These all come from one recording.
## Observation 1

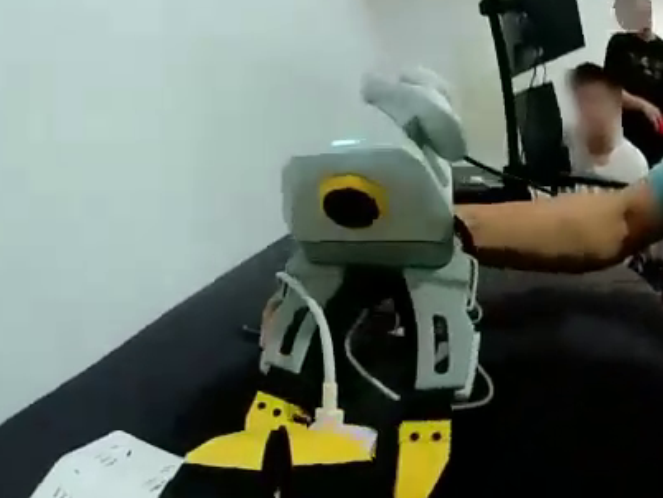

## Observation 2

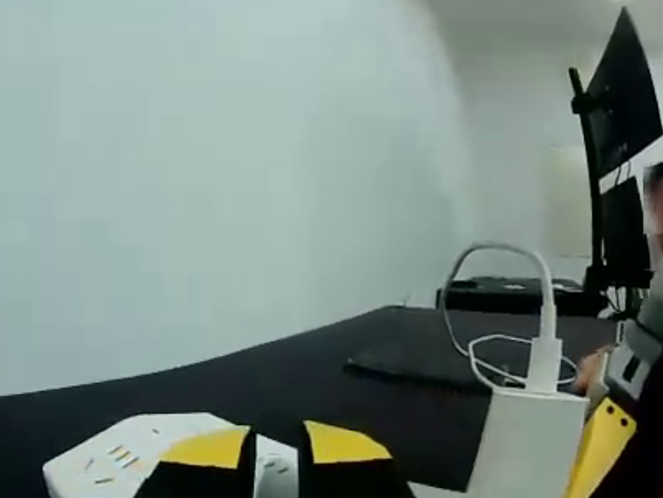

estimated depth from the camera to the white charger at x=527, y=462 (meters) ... 0.08
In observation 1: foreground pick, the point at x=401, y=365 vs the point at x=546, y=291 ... point at x=401, y=365
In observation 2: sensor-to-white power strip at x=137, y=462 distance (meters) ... 0.10
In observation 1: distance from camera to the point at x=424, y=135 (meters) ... 0.13
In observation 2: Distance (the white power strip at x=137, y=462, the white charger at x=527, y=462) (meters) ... 0.14
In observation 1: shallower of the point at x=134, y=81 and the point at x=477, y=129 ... point at x=134, y=81
